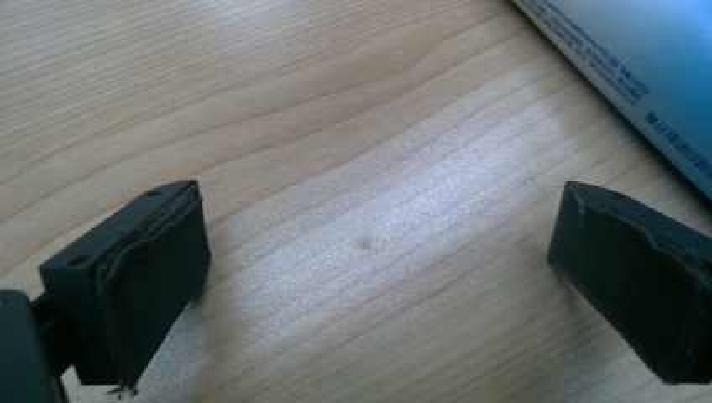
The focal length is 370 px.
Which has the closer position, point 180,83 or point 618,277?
point 618,277

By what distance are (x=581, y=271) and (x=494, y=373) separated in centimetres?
3.4

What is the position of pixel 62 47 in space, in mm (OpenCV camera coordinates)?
(-103, -54, 127)

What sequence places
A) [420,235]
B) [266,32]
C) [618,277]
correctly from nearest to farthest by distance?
[618,277]
[420,235]
[266,32]

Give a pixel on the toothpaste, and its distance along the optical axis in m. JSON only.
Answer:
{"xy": [638, 68], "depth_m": 0.103}

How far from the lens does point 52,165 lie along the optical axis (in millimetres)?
110

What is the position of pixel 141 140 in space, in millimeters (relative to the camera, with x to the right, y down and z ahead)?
(-67, -19, 113)

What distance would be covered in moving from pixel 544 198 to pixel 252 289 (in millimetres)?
88

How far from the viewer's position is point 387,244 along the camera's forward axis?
0.10 m

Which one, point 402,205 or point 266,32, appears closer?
point 402,205

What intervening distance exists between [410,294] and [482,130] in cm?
5.8

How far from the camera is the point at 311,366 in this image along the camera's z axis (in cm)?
9.0

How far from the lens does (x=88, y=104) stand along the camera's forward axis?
0.12m

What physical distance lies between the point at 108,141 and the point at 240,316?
7.0cm

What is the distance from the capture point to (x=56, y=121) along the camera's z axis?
0.12 meters

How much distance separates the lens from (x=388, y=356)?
0.300ft

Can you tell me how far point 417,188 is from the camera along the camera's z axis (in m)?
0.11

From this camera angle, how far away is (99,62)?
125 millimetres
